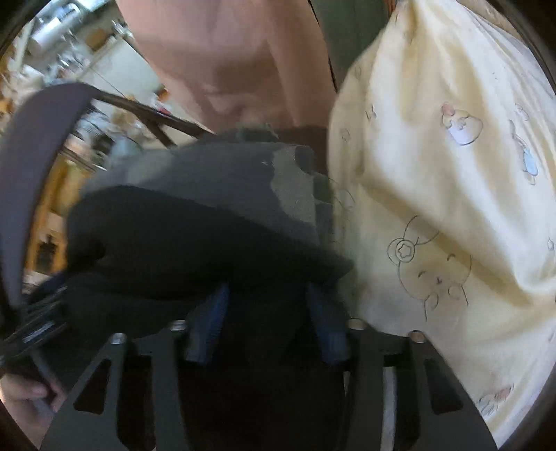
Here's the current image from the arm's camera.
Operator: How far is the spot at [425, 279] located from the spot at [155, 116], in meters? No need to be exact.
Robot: 0.40 meters
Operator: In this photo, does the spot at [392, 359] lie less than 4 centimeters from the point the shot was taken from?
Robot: No
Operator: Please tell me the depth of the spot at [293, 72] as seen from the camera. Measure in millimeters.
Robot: 264 millimeters
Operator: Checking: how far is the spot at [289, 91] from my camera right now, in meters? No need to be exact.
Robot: 0.30 meters
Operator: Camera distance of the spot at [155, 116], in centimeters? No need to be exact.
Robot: 29 centimeters
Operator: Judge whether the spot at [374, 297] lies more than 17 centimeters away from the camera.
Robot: No
